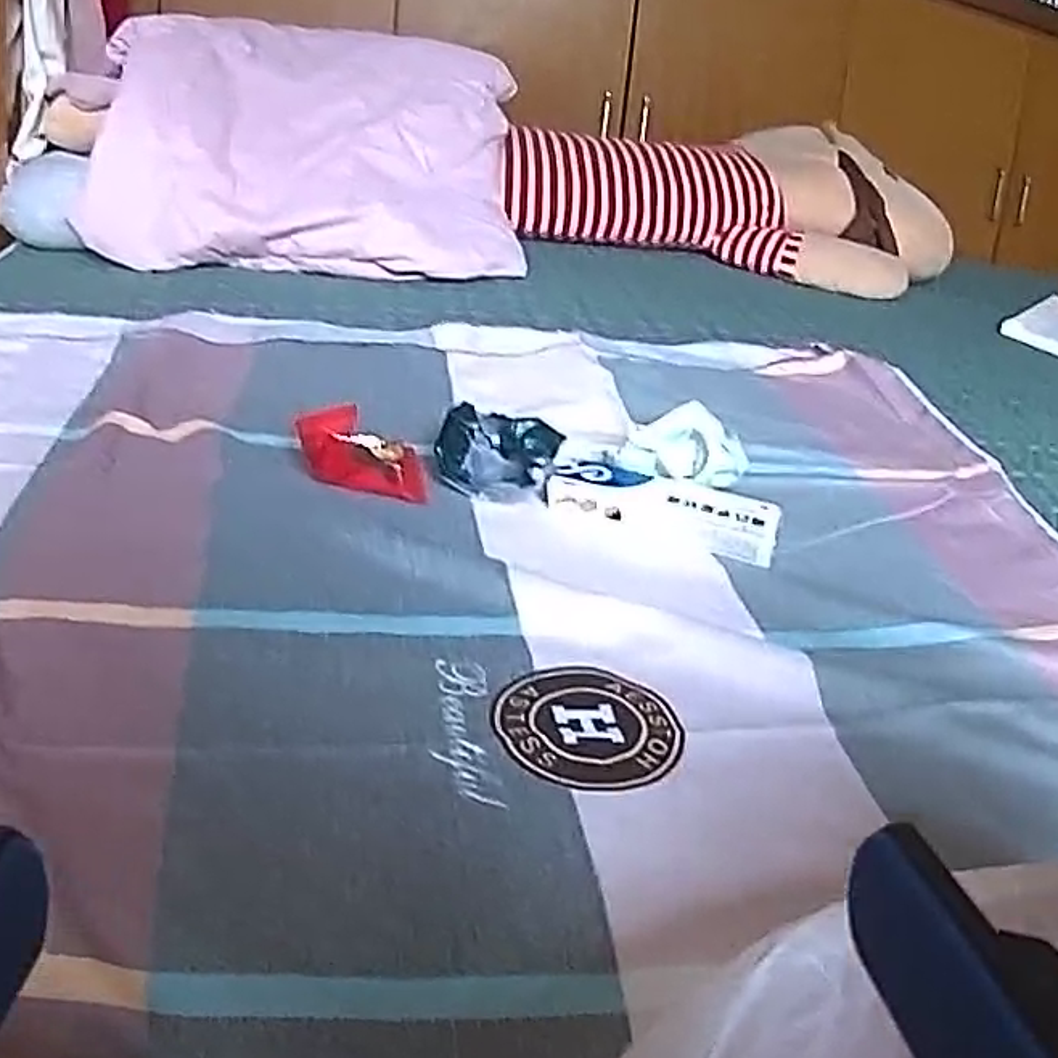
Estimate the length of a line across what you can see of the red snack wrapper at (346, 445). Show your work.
Real size ≈ 7.4 cm
Endpoints: (296, 434), (420, 462)
Apparent size = √((420 − 296)² + (462 − 434)²) = 127 px
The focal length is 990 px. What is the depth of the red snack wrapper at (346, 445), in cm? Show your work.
Depth = focal length × real size / apparent size = 990 × 7.4 / 127 = 57.7 cm
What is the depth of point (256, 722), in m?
0.393
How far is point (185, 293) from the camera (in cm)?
91.1
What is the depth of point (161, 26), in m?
1.037
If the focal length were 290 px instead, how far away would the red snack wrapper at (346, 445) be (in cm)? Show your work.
Depth = focal length × real size / apparent size = 290 × 7.4 / 127 = 16.9 cm
